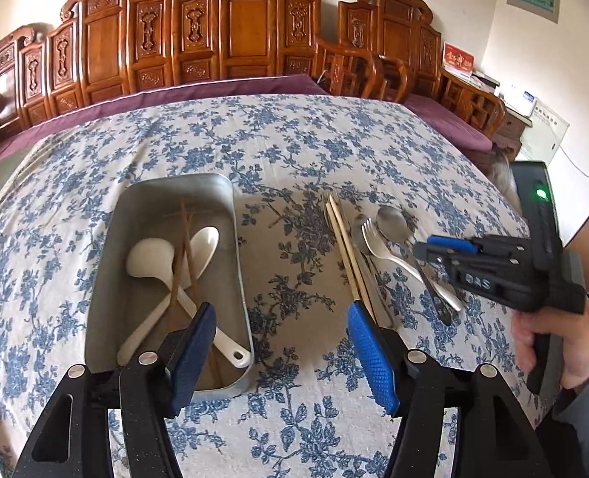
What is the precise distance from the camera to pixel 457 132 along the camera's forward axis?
0.883 metres

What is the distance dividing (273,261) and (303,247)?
0.037 metres

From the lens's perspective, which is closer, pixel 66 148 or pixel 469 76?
pixel 66 148

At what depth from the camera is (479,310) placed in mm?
244

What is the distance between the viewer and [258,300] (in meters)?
0.230

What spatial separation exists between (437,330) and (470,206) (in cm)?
26.4

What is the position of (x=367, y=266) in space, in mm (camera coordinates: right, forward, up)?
(77, 266, -28)

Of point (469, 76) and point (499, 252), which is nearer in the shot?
point (499, 252)

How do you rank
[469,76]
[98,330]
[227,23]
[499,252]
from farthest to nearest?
1. [469,76]
2. [227,23]
3. [499,252]
4. [98,330]

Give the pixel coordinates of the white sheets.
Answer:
(550,131)

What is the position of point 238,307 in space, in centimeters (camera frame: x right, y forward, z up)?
(-4.9, 22.1, -6.0)

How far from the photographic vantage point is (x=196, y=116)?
0.468m

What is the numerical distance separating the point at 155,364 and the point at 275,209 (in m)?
0.255

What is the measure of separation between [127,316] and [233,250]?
0.126m

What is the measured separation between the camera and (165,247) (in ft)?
0.753

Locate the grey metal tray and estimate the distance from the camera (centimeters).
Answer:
(223, 206), 28.5 centimeters

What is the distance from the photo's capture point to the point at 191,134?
0.417 m

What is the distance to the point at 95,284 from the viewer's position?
0.159m

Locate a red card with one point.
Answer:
[457, 58]

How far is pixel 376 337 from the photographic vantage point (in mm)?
91
